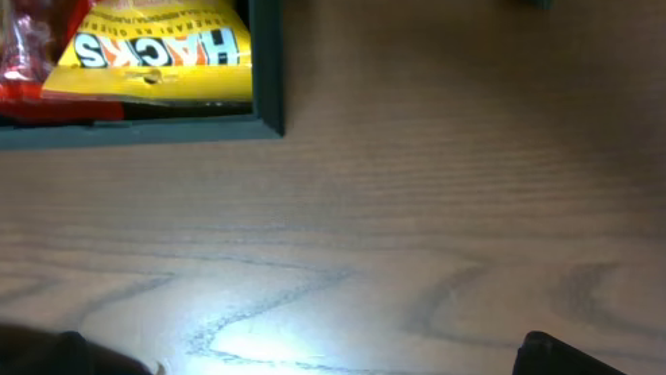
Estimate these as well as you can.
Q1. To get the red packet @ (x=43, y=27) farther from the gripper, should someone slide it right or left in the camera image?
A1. left

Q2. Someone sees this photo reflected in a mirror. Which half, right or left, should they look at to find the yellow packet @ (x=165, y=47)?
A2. right

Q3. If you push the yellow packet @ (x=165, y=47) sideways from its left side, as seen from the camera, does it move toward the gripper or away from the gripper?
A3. toward the gripper

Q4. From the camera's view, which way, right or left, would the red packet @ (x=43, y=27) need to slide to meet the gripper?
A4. right

